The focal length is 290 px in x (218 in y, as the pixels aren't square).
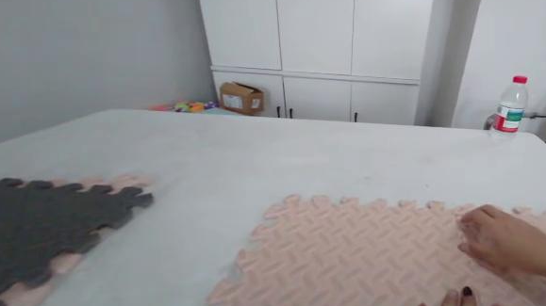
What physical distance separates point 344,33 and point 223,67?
70.4 centimetres

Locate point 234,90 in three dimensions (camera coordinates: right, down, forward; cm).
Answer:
(-18.4, -41.8, 162.8)

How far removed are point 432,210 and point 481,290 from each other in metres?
0.155

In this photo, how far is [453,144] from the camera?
2.104 ft

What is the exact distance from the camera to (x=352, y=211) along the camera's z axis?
47.6 centimetres

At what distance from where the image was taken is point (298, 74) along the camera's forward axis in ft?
5.230

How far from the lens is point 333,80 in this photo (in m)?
1.562

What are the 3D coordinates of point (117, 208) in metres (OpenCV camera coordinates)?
(-0.204, 0.096, 0.577)

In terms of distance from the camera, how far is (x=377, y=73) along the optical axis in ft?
4.672

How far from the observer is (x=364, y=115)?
5.349 ft

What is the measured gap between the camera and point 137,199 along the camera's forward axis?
59.0 centimetres

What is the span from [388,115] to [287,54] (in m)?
0.698

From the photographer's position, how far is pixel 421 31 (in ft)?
3.828

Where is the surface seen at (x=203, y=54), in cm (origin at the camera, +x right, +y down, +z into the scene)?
(-35.2, -68.7, 171.0)

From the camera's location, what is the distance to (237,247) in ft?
1.499

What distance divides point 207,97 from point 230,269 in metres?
1.593

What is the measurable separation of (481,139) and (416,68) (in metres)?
0.877
